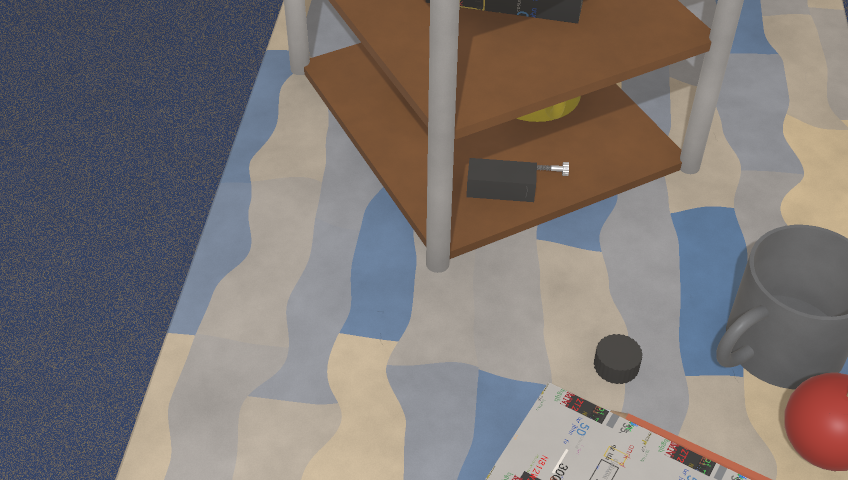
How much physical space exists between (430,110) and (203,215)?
47.03 inches

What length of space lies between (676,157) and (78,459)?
1009 mm

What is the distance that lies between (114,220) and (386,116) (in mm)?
1017

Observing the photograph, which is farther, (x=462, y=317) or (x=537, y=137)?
(x=537, y=137)

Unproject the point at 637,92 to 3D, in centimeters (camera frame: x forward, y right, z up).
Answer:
(106.0, 20.2, 14.0)

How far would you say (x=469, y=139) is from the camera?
0.999 meters

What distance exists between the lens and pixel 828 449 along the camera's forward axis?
74.7 centimetres

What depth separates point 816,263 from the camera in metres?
0.851

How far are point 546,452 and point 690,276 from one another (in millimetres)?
231

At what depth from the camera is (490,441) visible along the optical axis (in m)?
0.797

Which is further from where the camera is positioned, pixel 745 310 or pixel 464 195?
pixel 464 195

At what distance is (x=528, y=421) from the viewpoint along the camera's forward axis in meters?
0.770

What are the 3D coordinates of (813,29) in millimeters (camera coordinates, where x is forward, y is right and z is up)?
(1129, 393, 212)

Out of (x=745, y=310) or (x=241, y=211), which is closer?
(x=745, y=310)

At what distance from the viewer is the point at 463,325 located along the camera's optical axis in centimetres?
86.8

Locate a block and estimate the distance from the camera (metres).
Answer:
(501, 180), 0.934 metres

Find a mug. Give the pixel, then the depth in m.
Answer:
[783, 331], 0.791 m

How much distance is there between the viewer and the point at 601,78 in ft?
2.798

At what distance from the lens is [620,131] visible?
3.309 feet
